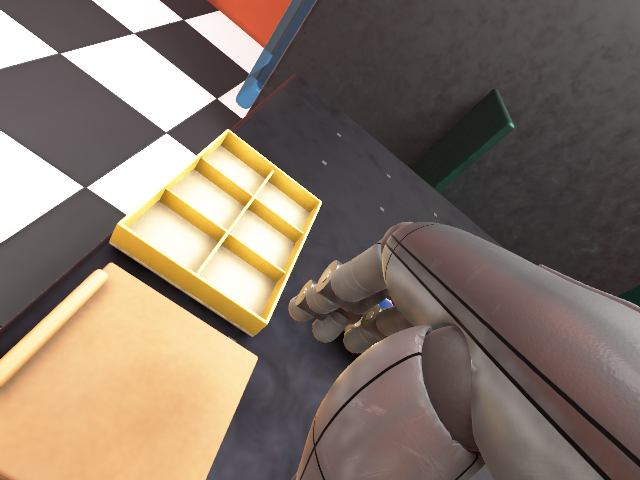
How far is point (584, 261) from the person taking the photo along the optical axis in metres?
1.86

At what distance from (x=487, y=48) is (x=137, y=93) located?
4.753 ft

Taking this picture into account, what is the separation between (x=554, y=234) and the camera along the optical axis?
182.0cm

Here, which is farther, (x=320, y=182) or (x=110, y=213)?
(x=110, y=213)

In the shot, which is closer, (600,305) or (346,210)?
(600,305)

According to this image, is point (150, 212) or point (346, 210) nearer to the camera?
point (150, 212)

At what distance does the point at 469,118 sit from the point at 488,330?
1.63m

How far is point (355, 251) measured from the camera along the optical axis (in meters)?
0.66

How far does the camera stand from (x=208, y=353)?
282mm

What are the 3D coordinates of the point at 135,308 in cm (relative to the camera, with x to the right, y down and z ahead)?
(-12.6, 4.7, 27.0)

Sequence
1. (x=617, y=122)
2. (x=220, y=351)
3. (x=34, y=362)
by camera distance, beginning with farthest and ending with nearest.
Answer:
(x=617, y=122) > (x=220, y=351) > (x=34, y=362)

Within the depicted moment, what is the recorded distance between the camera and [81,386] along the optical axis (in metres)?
0.22

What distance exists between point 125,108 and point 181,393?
5.500ft

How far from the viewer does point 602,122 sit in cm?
150.9

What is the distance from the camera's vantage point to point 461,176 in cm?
176.2

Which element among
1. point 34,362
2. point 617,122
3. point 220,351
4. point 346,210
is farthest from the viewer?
point 617,122

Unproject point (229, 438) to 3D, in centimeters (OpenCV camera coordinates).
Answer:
(-8.3, 18.2, 36.1)

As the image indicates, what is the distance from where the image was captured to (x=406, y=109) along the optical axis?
5.409 feet

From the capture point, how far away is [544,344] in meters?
0.07

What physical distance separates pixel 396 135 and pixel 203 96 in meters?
1.02

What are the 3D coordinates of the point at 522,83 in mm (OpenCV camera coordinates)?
(770, -595, 1495)

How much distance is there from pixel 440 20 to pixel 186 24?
1.62 metres

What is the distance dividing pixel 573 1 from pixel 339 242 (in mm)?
1331
